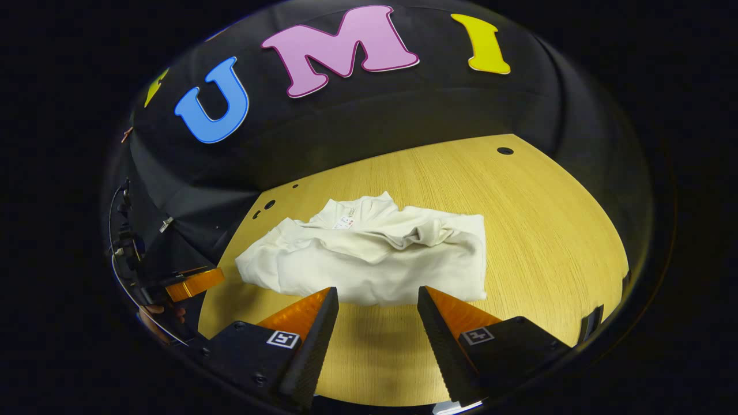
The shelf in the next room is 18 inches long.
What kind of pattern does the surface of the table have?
light wood grain
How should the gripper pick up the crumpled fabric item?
pinch an edge and lift gently
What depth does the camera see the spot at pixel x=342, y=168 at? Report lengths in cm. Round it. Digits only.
65
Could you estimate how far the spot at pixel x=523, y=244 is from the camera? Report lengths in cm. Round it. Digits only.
23
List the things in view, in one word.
shirt, table, letters, gripper, curtain
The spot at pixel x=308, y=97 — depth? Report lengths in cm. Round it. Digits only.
39
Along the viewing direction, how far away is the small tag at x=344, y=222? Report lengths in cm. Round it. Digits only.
41
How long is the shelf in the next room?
18 inches
